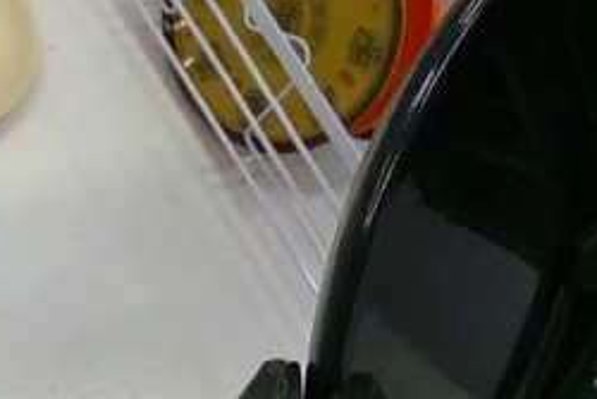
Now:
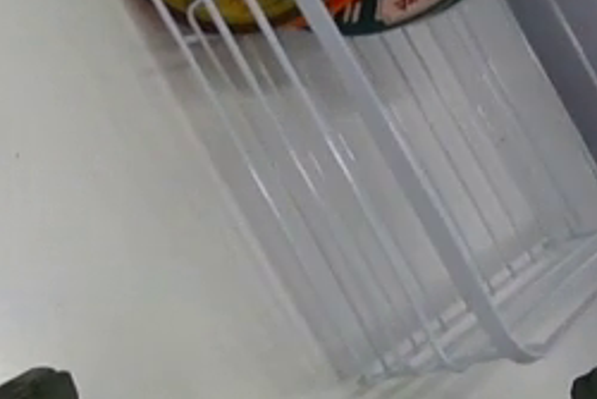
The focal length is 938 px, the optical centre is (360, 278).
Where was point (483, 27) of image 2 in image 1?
hidden
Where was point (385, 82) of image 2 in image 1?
hidden
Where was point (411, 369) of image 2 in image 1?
out of view
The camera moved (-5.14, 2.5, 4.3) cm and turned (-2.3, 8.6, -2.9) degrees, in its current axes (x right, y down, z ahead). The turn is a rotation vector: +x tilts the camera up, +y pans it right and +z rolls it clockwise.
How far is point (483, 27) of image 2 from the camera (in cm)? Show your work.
Same point in image 1: hidden, so can't triangulate
Estimated depth ≈ 72.9 cm
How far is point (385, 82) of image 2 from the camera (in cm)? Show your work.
Same point in image 1: hidden, so can't triangulate
Estimated depth ≈ 60.3 cm
